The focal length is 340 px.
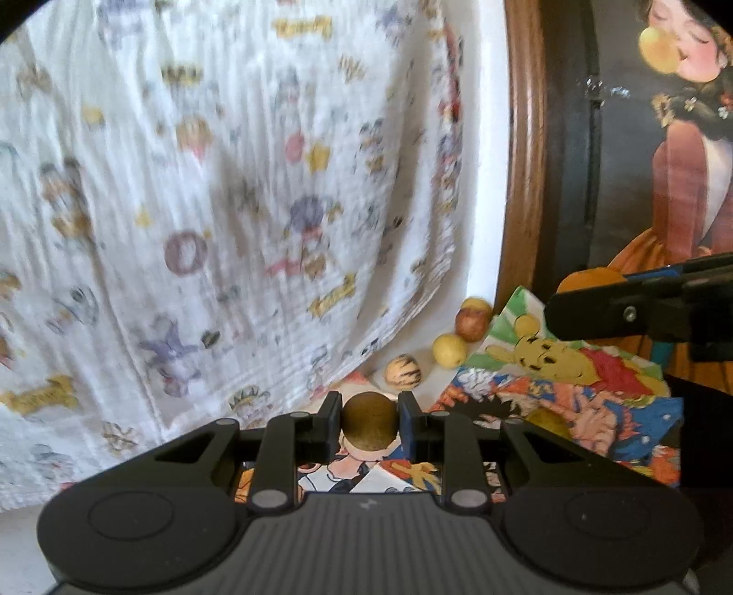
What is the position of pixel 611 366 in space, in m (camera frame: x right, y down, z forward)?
(0.466, 0.093, 0.528)

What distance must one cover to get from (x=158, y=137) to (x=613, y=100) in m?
0.911

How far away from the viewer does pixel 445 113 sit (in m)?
0.448

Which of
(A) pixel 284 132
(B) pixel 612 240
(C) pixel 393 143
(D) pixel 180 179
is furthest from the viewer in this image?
(B) pixel 612 240

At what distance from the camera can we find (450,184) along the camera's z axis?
50.2 centimetres

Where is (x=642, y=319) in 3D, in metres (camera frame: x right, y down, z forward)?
(0.076, 0.000, 0.072)

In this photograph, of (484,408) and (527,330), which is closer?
(484,408)

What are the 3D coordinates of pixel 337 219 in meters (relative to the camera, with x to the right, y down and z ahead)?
(-0.033, -0.102, 0.341)

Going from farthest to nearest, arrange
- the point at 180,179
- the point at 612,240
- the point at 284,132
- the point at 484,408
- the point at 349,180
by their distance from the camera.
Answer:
the point at 612,240
the point at 484,408
the point at 349,180
the point at 284,132
the point at 180,179

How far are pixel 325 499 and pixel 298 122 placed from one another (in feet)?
1.011

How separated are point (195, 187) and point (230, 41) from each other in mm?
137

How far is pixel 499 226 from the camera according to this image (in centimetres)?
65.0

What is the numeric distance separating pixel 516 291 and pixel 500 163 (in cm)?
26.7

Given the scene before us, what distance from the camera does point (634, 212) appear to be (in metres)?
0.603

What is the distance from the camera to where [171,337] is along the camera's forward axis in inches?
9.56

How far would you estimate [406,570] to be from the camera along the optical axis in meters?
0.040

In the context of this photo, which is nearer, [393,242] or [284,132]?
[284,132]

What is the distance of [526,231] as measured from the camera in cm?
60.9

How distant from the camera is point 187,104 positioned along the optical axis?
195mm

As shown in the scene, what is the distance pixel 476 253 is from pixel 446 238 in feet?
0.630

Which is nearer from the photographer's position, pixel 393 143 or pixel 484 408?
pixel 393 143

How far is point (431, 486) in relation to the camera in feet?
1.055

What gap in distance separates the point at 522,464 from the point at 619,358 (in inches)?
26.48
